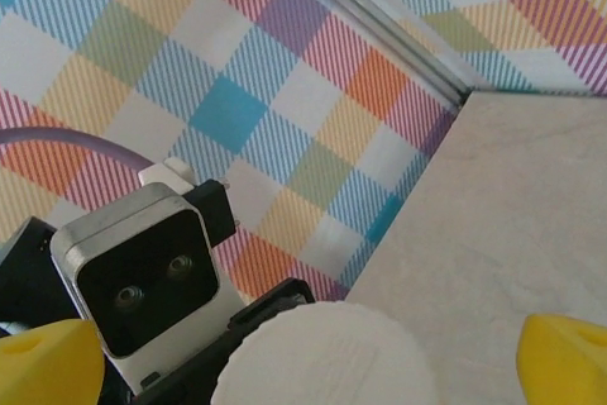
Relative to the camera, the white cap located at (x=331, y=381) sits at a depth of 9 centimetres.
